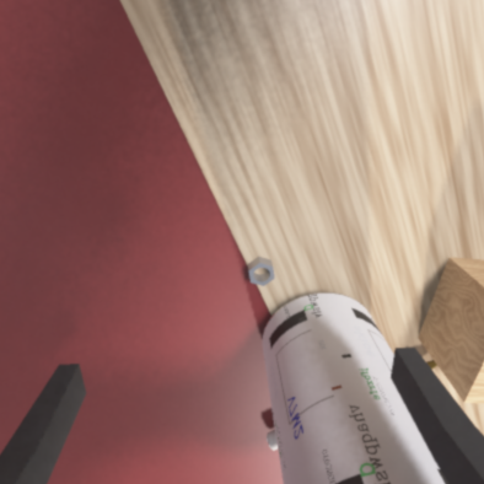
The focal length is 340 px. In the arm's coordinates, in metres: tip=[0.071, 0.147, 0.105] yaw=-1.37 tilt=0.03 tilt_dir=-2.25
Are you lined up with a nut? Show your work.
Nut: pixel (264, 275)
Going straight down, the gripper lands at: (231, 260)
Error right in the picture: about 0.018 m
Error up in the picture: about -0.009 m
Picture right, in the arm's axes = (cos(yaw), sin(yaw)) = (cos(-1.37), sin(-1.37)) = (0.199, -0.980)
Picture up, in the arm's axes = (-sin(yaw), cos(yaw)) = (0.980, 0.199)
Move = error right * picture right + error up * picture up = 0.018 * (0.199, -0.980) + (-0.009) * (0.980, 0.199) = (-0.005, -0.019) m
Target = tip + move = (0.071, 0.147) + (-0.005, -0.019) = (0.066, 0.128) m
Length of the move = sqrt((-0.005)^2 + (-0.019)^2) = 0.01965 m
Lined up (within 0.02 m)? 0.01965 < 0.02, so yes
